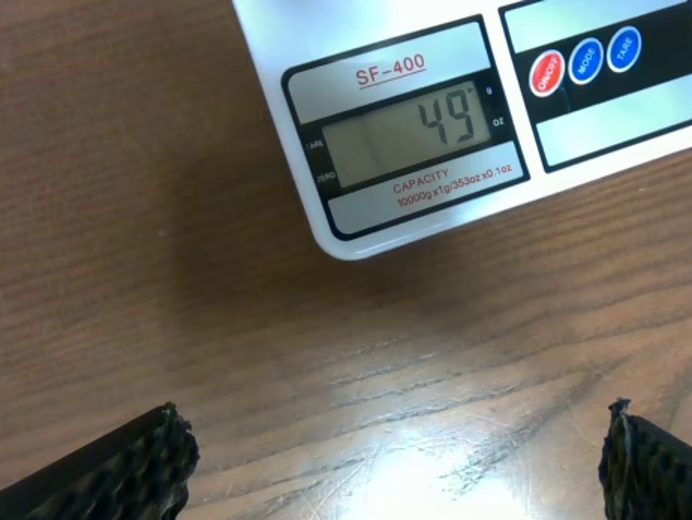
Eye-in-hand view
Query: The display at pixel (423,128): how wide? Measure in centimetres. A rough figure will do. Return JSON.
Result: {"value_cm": 2}
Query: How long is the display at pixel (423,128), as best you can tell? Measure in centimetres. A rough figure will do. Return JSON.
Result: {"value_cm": 5}
